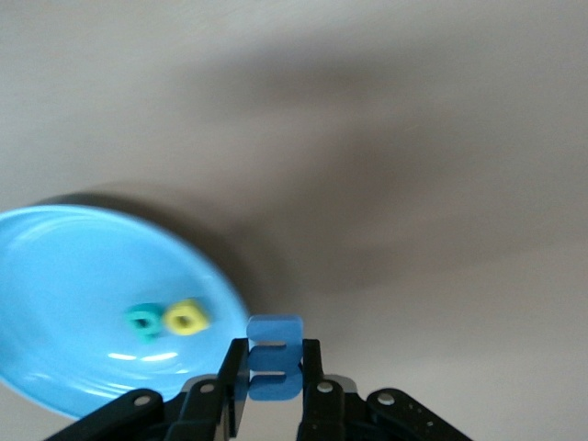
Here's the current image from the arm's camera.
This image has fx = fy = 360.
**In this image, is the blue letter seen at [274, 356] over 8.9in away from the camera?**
No

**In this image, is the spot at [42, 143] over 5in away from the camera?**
Yes

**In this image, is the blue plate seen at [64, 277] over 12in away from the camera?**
No

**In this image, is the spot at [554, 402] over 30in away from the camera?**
No

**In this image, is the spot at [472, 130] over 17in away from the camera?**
No

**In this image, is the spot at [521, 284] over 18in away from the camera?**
No

